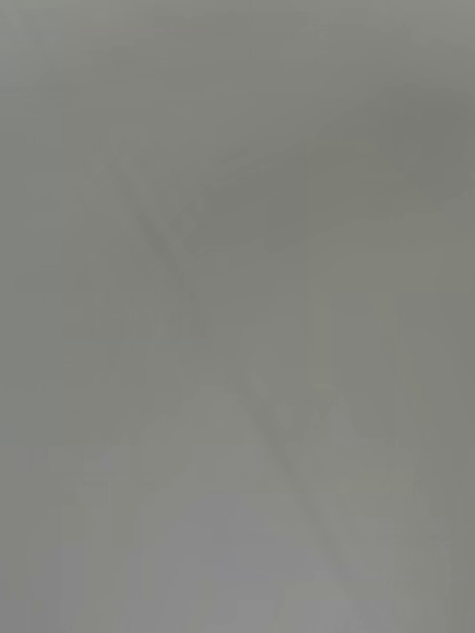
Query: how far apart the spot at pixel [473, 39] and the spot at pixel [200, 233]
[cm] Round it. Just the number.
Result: 25
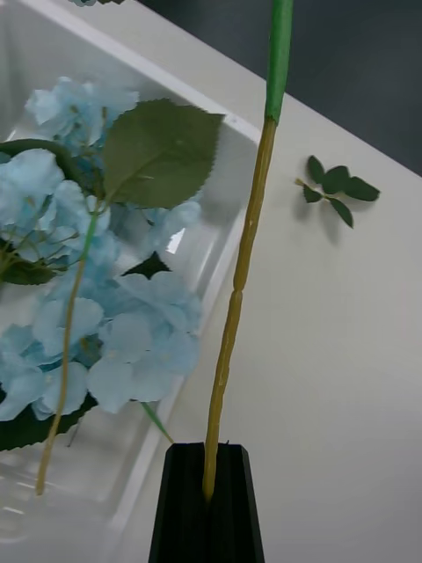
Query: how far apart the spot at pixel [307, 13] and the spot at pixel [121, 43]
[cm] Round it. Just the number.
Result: 152
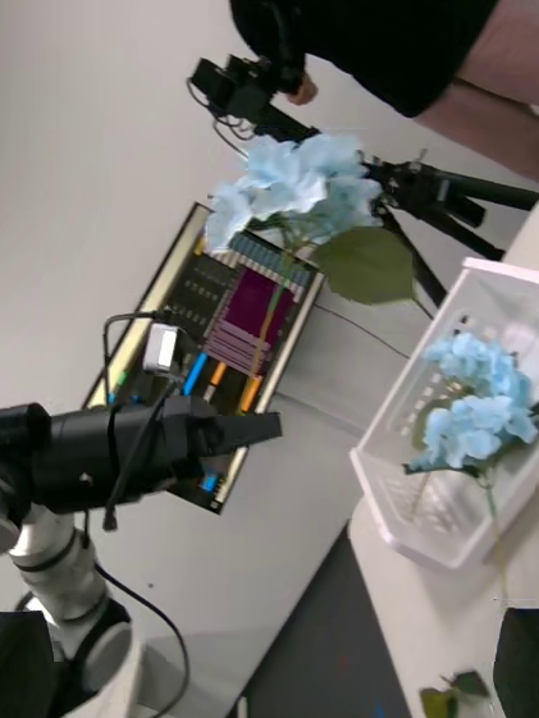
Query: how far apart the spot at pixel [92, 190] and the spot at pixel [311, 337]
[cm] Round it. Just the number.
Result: 113
